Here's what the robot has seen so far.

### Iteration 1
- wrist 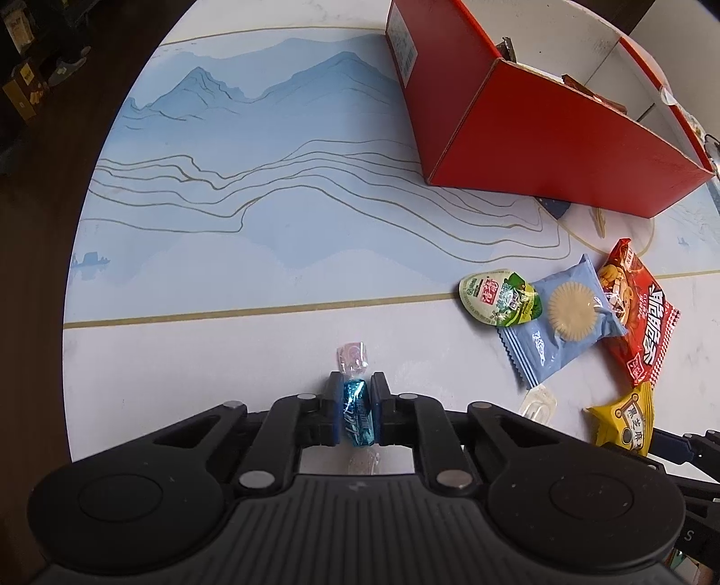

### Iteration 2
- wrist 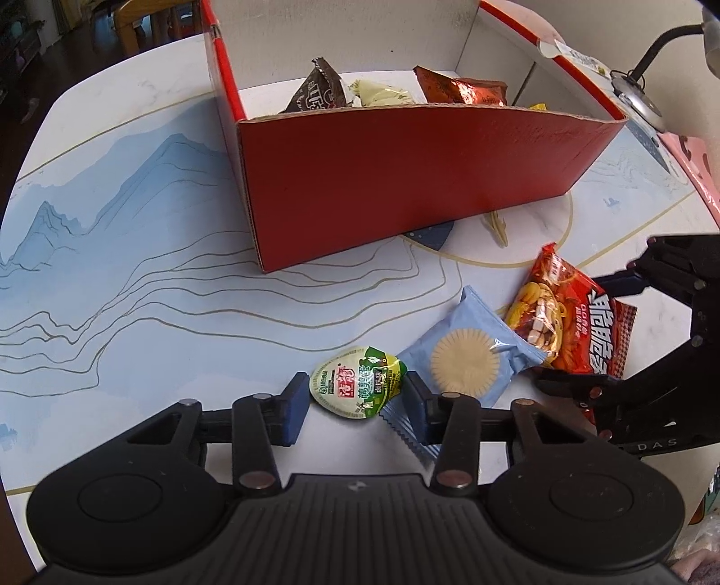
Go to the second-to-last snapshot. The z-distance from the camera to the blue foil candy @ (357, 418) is 5 in.
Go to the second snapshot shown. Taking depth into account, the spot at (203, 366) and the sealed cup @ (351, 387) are 3 in apart.
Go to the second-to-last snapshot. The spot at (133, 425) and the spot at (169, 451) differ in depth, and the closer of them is the spot at (169, 451).
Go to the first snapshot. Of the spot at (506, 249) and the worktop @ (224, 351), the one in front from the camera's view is the worktop @ (224, 351).
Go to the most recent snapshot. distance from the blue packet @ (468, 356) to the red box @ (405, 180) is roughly 4 in
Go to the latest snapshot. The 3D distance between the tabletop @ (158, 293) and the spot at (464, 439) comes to 7 in.
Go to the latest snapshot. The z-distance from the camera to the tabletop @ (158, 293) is 7 in.
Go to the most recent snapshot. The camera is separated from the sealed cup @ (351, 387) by 6 in.
